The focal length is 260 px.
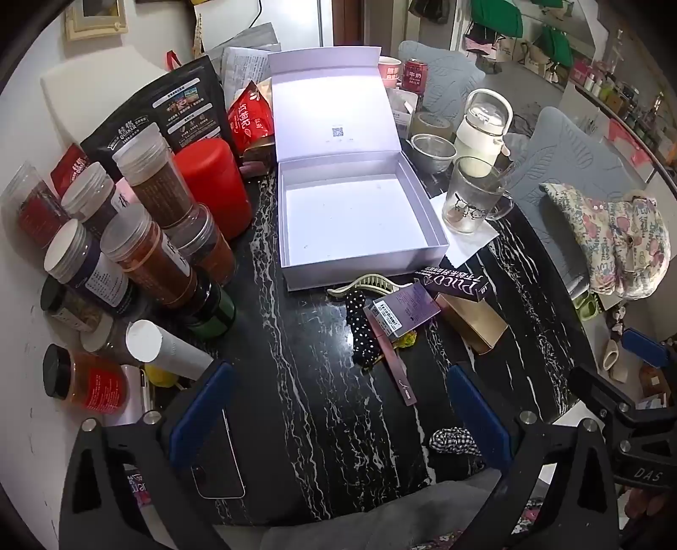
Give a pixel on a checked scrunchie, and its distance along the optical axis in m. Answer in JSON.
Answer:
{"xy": [455, 440], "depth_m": 0.232}

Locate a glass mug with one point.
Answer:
[474, 195]

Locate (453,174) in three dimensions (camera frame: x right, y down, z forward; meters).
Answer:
(0.170, -0.163, 0.328)

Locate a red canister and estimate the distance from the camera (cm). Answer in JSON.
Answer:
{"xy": [212, 186], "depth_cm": 29.9}

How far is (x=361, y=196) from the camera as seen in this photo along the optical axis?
0.429 metres

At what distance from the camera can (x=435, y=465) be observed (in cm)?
24.1

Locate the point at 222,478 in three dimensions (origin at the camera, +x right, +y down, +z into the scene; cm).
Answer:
(-14.2, 23.8, 23.2)

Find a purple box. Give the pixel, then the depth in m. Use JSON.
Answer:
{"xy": [406, 311], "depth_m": 0.294}

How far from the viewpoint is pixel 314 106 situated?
39.2 cm

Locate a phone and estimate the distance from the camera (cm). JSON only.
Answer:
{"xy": [220, 457], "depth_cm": 24.4}

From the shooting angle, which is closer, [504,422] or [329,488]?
[504,422]

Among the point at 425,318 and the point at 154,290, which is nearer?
the point at 154,290

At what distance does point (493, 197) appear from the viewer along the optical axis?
11.90 inches

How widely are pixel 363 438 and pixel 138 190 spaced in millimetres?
370

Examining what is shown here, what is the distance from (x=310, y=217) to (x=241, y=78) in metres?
0.406

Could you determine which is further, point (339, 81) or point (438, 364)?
point (339, 81)

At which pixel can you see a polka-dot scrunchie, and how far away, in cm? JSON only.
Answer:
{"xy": [360, 326], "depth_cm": 30.6}

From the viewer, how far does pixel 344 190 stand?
0.435 metres

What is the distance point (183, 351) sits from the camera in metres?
0.225

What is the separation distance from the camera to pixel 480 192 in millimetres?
300

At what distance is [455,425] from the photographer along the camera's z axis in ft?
0.861

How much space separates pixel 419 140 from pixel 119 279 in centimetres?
55.4

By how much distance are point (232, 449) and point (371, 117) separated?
1.840 ft
